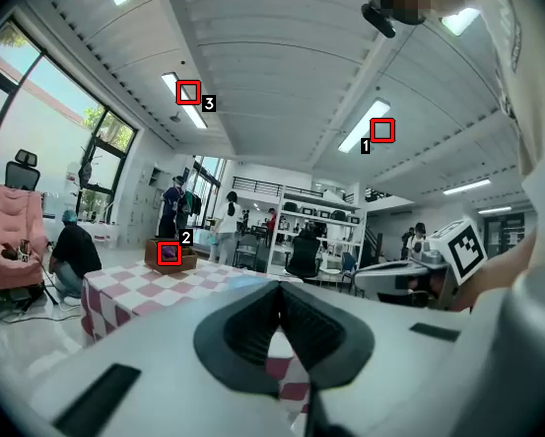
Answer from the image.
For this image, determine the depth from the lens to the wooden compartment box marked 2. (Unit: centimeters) 56 cm
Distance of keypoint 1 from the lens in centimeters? 187 cm
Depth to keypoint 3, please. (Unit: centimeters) 177 cm
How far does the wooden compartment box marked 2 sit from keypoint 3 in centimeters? 267 cm
